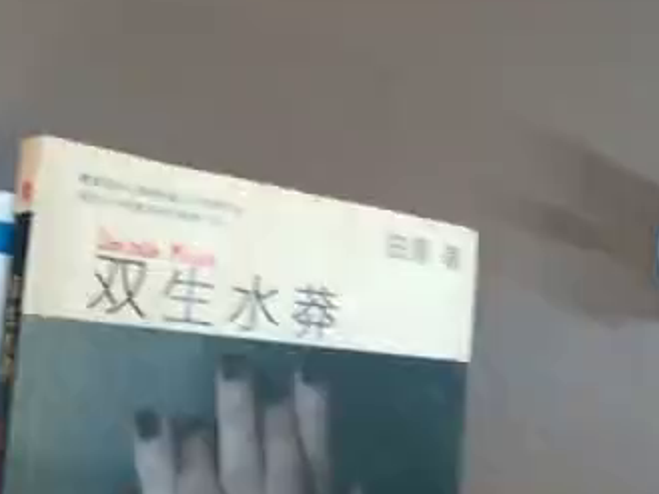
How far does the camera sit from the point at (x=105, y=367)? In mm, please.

216 mm.

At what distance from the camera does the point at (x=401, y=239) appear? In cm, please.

28.1 cm.

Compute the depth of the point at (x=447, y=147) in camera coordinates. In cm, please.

38.3 cm.

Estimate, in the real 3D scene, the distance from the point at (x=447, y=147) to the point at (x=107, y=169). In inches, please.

8.0 in.

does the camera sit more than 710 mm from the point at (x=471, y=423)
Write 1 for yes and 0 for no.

0

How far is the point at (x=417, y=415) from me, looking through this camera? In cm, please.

28.1 cm.

